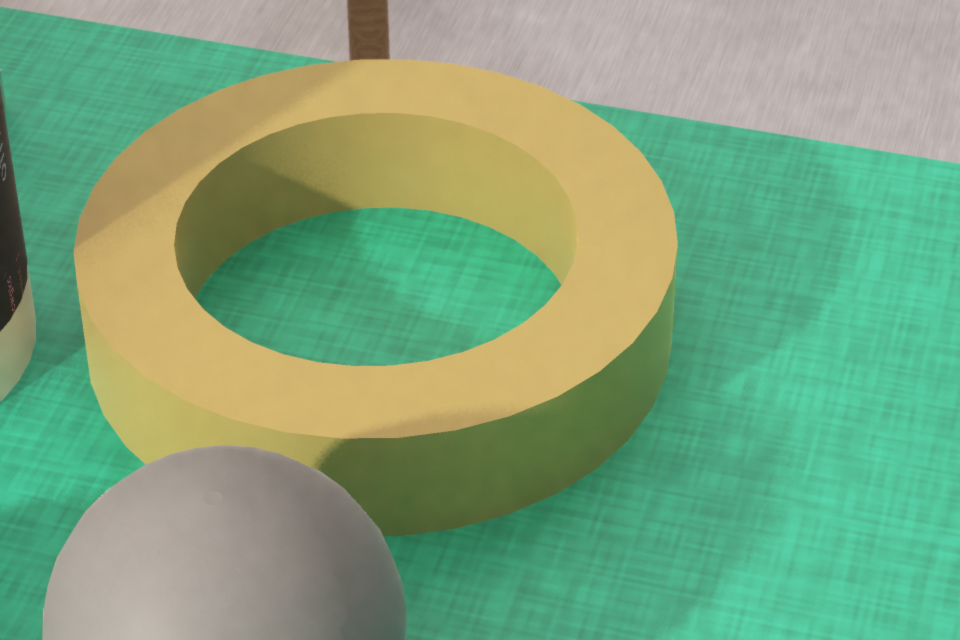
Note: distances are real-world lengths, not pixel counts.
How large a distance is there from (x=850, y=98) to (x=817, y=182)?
1.368 metres

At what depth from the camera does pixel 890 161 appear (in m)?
0.539

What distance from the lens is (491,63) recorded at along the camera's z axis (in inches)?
75.43

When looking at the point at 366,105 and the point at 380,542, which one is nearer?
the point at 380,542

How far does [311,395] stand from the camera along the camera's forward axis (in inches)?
17.69

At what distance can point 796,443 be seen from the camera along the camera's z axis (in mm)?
475

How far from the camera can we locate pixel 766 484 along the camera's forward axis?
46.6 cm

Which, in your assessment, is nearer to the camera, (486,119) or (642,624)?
(642,624)

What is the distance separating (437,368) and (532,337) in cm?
1.9

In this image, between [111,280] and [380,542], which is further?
[111,280]

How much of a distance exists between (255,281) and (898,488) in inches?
5.28

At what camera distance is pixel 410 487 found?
0.449 metres

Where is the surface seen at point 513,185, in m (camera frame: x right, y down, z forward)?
(0.007, -0.027, 0.511)

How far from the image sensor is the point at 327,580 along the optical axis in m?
0.381

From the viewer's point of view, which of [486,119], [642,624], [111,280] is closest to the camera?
[642,624]

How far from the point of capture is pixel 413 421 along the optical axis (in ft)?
1.457

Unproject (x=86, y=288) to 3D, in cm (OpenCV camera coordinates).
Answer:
(-7.2, -0.6, 47.2)

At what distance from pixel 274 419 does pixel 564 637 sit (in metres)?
0.063

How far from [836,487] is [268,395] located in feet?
0.342

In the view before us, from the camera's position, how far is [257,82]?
521mm

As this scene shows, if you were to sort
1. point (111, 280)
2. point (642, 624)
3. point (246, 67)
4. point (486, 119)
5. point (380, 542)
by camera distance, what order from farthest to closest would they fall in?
point (246, 67), point (486, 119), point (111, 280), point (642, 624), point (380, 542)

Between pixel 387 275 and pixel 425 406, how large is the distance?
0.070 m

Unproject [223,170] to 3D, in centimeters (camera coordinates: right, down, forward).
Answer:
(-5.0, -2.9, 50.2)
